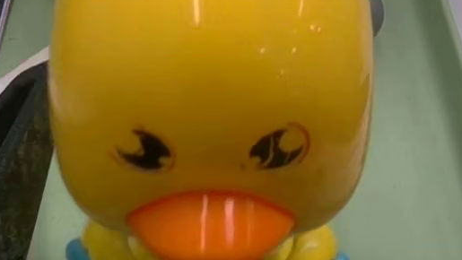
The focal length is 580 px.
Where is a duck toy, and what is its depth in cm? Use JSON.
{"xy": [209, 87], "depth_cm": 6.5}
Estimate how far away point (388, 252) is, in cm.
16.7
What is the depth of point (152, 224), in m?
0.075
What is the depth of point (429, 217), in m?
0.173
